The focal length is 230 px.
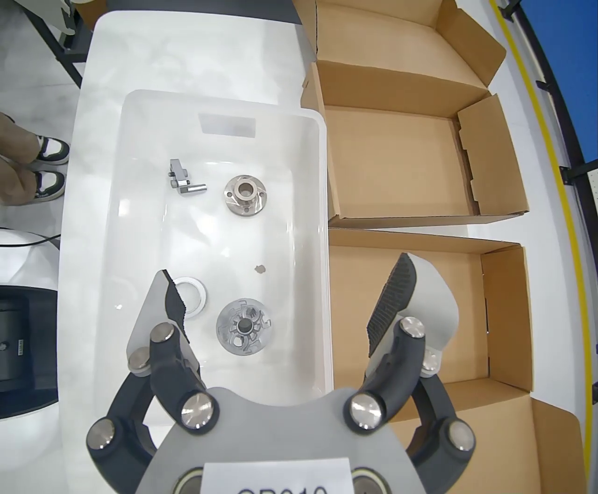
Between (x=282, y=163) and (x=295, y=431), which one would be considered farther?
(x=282, y=163)

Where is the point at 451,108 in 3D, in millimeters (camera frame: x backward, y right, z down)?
(-372, 295, -253)

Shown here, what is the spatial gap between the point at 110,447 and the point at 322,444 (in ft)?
0.195

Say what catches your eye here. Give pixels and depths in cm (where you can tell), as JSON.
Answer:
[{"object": "slotted hub", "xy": [243, 328], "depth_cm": 23.5}, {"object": "cardboard boxes", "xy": [398, 163], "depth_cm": 36.2}, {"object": "ring", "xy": [191, 290]}, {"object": "clear bin", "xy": [323, 196]}]

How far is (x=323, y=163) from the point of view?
0.797ft

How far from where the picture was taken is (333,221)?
262 millimetres

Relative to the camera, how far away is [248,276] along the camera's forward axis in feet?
0.957

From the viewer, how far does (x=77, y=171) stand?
27.1cm

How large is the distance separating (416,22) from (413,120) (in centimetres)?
23.9

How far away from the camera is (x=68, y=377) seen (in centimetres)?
23.7

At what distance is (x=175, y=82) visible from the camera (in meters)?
0.316

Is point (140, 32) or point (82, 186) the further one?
point (140, 32)

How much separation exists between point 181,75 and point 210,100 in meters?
0.168

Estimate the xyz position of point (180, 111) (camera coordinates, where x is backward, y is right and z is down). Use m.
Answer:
(-0.227, -0.112, -0.144)

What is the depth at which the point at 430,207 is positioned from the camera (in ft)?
1.173

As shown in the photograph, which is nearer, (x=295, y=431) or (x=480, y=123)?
(x=295, y=431)

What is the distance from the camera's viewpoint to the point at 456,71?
342 millimetres

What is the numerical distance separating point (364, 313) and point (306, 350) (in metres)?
0.108
